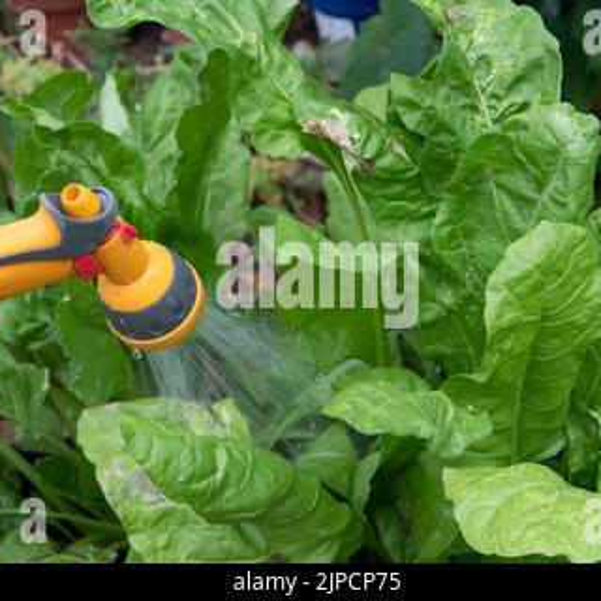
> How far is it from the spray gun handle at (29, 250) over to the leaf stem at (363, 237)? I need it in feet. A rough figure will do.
1
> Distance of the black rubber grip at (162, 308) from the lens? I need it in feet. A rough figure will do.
4
